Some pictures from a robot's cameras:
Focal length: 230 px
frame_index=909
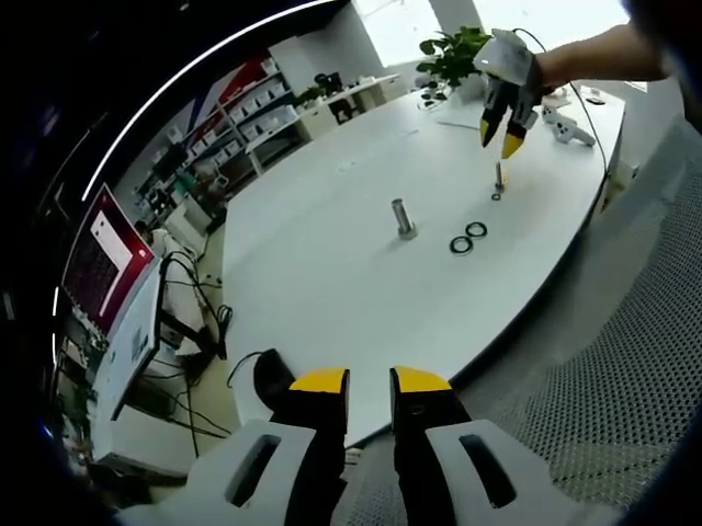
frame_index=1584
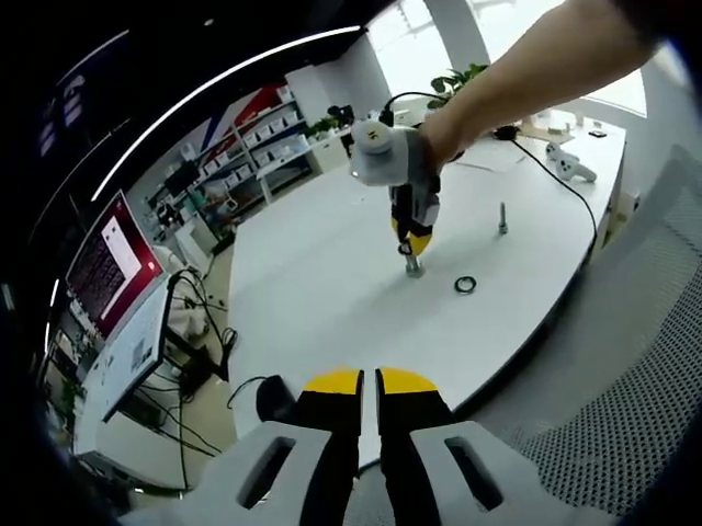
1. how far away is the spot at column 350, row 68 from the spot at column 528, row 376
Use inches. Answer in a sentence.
It comes to 230.3 inches.
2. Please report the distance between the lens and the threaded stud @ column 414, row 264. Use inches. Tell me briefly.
Approximately 15.0 inches.
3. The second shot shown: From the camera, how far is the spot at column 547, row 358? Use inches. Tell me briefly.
Depth: 8.0 inches.
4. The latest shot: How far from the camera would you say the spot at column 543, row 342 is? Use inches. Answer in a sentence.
The depth is 8.8 inches.
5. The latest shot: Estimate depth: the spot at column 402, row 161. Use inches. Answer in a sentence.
The camera is 8.8 inches from the spot at column 402, row 161.
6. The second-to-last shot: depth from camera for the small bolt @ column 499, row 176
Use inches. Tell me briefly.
Approximately 13.3 inches.
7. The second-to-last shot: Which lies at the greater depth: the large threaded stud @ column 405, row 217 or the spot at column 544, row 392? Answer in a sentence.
The large threaded stud @ column 405, row 217, it's more distant.
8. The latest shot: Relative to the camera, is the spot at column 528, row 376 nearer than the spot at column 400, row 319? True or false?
true
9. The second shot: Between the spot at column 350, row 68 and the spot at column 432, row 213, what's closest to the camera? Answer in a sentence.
The spot at column 432, row 213 is in front.
